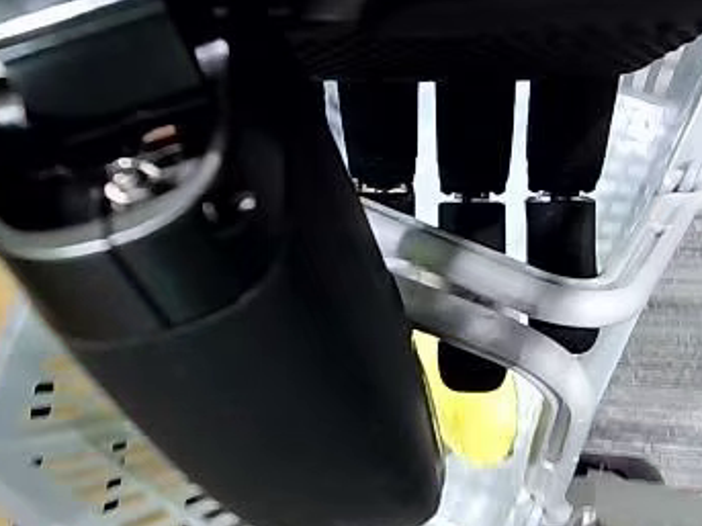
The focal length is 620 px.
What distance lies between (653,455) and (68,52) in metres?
0.64

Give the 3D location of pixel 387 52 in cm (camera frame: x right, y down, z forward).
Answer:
(0.4, -2.3, 6.9)

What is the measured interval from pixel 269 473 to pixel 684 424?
613 millimetres

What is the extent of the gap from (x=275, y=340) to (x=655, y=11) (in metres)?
0.05

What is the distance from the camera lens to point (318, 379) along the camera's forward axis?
68 millimetres

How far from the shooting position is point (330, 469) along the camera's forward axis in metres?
0.07

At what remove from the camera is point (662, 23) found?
5.9cm

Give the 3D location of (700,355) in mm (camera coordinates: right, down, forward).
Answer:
(350, 92, 578)

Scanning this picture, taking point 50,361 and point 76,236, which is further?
point 50,361

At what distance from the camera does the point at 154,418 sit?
0.07 m

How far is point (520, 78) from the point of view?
0.08 m

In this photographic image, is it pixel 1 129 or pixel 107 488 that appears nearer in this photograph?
pixel 1 129

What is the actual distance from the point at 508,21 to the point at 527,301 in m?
0.06

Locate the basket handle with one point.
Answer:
[543, 301]

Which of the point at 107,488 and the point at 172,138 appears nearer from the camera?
the point at 172,138

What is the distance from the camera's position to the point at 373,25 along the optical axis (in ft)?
0.20

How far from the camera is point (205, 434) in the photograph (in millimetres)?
69

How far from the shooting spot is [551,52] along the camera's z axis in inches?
2.70
